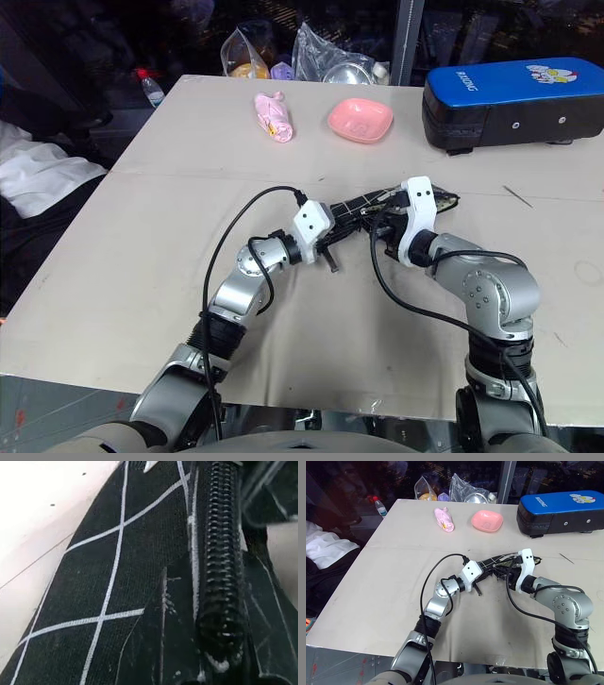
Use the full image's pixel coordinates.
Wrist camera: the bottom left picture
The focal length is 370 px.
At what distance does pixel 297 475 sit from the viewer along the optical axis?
0.068 meters

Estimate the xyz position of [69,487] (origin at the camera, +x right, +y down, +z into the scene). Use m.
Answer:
(-0.056, -0.061, 0.258)

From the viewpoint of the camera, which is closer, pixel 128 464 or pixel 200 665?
pixel 200 665

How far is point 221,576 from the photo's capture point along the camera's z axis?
2.53 inches

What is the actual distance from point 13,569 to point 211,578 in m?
0.154

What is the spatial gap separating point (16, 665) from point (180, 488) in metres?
0.087

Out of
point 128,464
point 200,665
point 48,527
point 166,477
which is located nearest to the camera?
point 200,665

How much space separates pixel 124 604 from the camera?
117 mm

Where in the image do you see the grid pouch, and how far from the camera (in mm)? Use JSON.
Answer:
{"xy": [128, 535], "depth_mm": 131}

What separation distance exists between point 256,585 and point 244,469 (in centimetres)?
2.4

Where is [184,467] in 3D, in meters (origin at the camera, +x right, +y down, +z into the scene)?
(0.011, -0.034, 0.115)

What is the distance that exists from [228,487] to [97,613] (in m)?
0.070

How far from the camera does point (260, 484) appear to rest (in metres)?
0.072

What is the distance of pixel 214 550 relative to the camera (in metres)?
0.066

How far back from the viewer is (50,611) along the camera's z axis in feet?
0.477

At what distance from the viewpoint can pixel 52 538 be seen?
0.211 m

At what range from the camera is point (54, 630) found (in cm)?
13.7

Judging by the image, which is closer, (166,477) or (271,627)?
(271,627)
